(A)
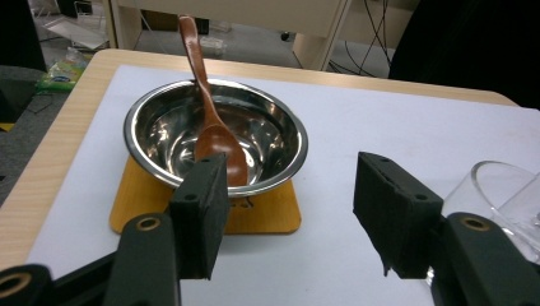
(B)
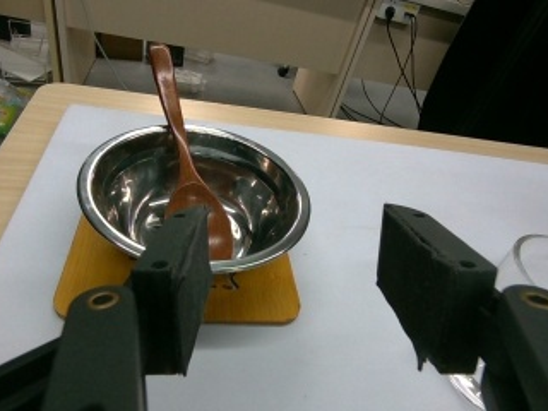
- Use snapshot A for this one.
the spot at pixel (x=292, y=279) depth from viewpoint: 18.8 centimeters
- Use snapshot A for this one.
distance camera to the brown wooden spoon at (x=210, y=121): 23.5 centimeters
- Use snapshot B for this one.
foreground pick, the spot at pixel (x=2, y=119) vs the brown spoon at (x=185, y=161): The brown spoon at (x=185, y=161)
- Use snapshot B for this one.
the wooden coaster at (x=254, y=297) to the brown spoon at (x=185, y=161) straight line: 10.1 centimeters
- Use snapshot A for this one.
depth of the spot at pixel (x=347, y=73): 212.1 centimeters
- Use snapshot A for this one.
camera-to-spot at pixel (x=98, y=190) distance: 20.8 centimeters
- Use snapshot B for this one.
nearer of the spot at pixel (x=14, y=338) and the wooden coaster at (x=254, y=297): The spot at pixel (x=14, y=338)
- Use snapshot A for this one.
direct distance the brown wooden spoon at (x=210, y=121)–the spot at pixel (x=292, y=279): 13.9 centimeters
